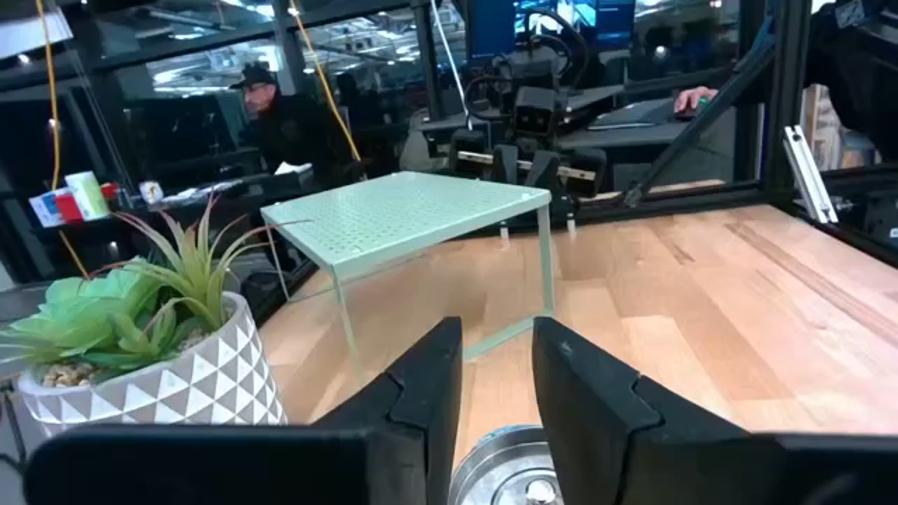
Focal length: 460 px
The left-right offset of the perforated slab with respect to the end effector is 75 millimetres left.
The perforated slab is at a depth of 448 millimetres.
